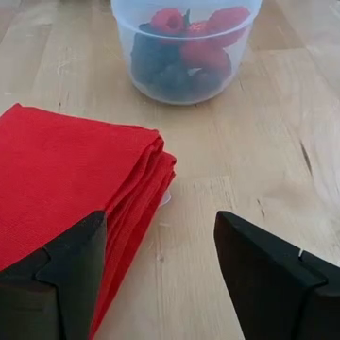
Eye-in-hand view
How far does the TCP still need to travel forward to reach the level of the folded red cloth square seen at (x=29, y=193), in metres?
approx. 0.038 metres
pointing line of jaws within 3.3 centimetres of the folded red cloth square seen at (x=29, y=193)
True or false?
false
